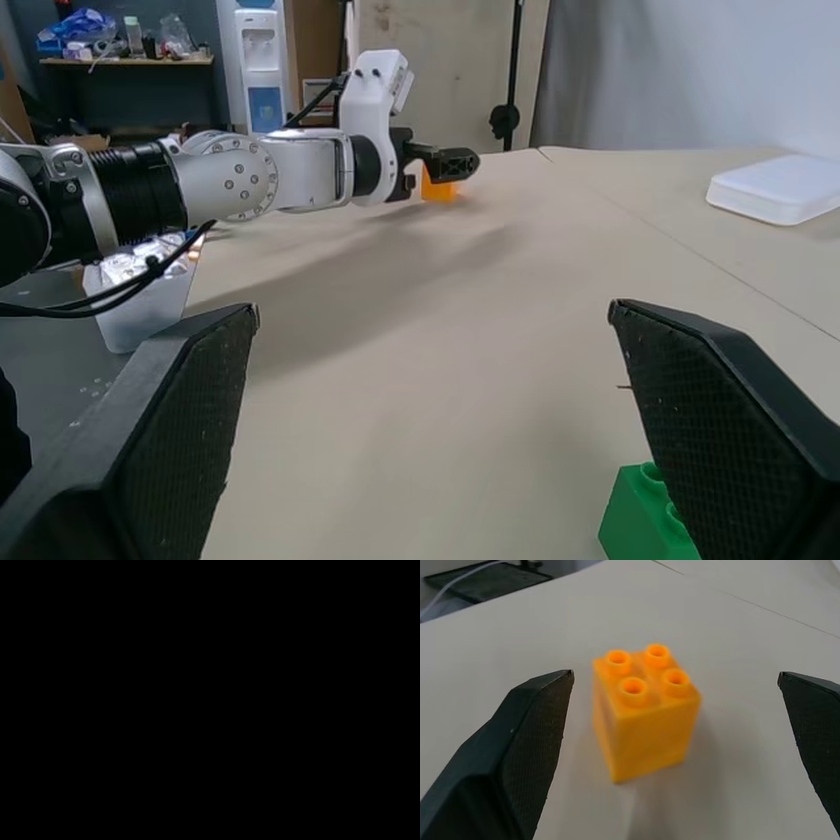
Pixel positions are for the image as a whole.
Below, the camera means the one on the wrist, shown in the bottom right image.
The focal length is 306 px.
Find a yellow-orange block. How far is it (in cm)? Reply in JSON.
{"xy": [644, 712], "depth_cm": 10.4}
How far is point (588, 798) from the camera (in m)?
0.111
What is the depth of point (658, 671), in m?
0.122
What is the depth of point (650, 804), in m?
0.113
